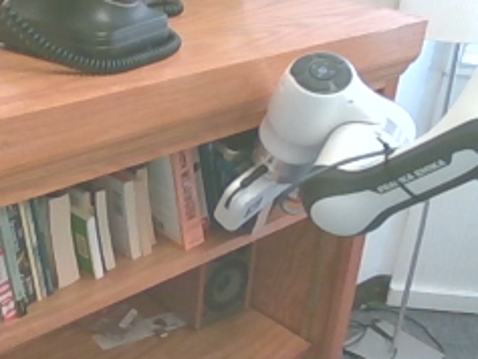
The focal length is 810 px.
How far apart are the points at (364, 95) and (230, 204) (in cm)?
22.1
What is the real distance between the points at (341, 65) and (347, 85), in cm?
2.9
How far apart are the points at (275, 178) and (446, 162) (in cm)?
27.4
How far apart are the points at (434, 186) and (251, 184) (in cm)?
26.4
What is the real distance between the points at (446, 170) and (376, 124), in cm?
13.7
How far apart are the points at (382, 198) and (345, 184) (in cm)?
4.1
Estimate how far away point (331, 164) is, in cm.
90.8
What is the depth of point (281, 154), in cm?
100.4
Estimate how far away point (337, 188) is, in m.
0.886
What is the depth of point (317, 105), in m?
0.916
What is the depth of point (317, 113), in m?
0.926
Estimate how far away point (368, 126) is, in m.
0.929
